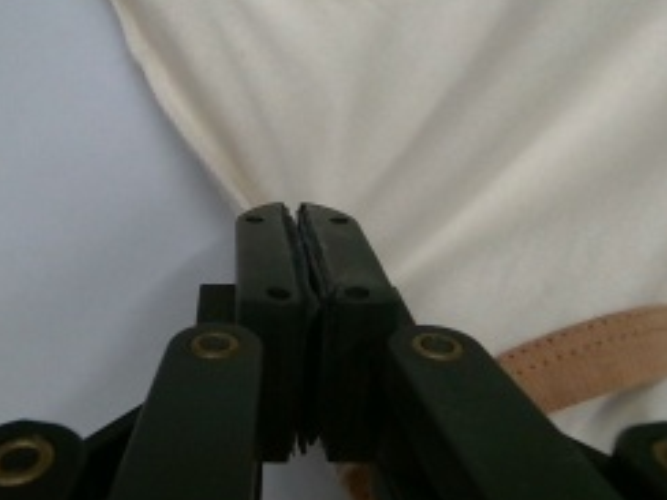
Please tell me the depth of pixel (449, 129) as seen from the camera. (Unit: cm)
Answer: 12.7
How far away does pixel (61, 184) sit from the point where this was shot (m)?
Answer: 0.124
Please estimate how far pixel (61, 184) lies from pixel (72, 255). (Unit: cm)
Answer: 1.7
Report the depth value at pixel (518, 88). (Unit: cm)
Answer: 15.0
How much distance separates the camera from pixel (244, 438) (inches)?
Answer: 2.2
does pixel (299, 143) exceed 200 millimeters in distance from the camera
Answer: nope
